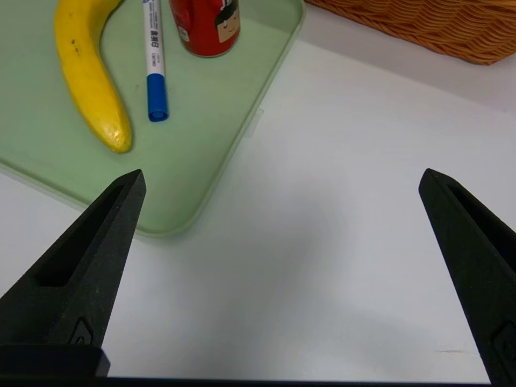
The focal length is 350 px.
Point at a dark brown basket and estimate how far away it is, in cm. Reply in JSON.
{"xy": [474, 30], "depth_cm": 27.6}
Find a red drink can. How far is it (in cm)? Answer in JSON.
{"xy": [206, 18], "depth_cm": 27.3}
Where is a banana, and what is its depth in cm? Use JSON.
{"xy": [89, 74], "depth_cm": 26.8}
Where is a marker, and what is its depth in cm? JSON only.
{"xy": [158, 113], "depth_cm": 28.7}
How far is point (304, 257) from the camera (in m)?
0.256
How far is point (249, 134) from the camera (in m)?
0.291
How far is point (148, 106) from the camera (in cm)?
28.7
